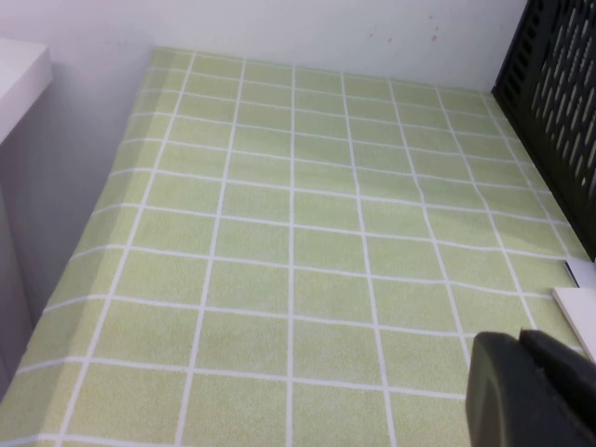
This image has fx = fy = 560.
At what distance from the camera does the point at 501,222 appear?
15.7 inches.

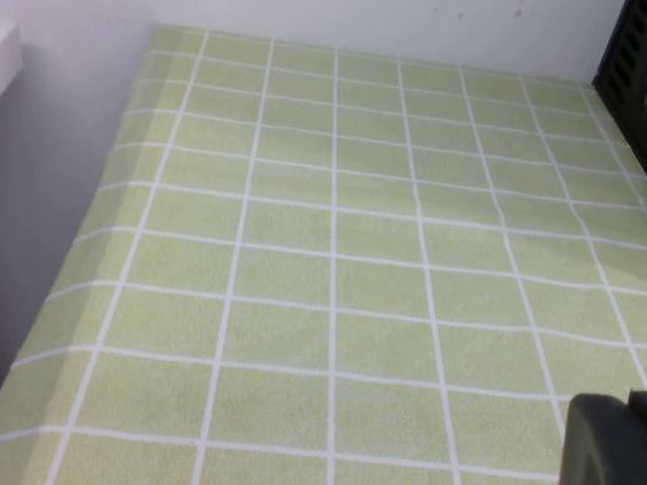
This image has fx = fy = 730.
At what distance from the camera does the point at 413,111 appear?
19.3 inches.

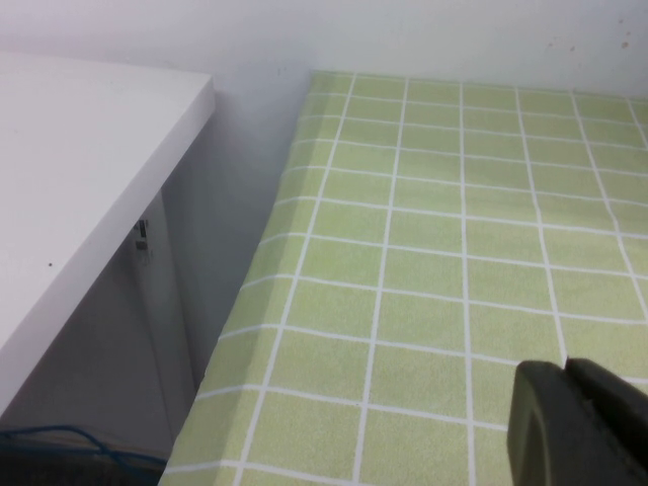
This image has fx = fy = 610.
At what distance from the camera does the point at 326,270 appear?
13.7 inches.

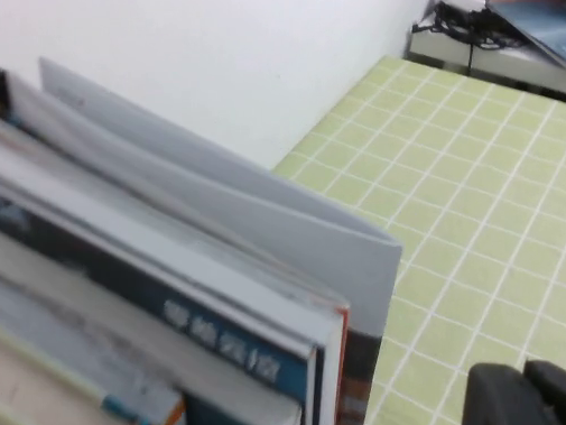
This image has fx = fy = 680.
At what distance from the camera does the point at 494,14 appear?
39.8 inches.

